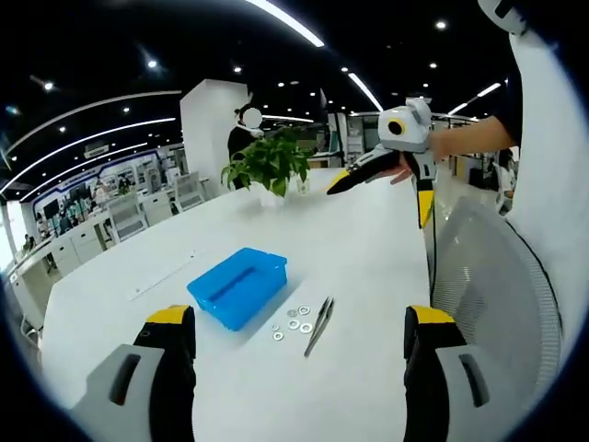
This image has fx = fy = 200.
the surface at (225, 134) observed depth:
3026 mm
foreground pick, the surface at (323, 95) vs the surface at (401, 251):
The surface at (401, 251)
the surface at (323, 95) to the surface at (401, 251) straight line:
1868 mm
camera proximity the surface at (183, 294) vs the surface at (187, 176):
The surface at (183, 294)
